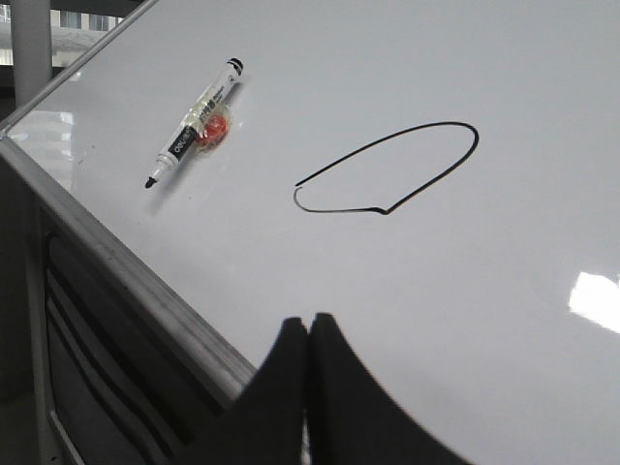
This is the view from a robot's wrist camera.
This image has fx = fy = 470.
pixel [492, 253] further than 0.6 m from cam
nope

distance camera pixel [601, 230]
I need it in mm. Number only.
243

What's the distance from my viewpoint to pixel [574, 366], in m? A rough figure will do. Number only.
0.21

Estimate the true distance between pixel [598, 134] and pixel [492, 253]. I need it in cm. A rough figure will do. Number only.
10

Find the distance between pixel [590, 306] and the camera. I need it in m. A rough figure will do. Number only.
0.23

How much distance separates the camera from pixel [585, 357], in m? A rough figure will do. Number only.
0.21

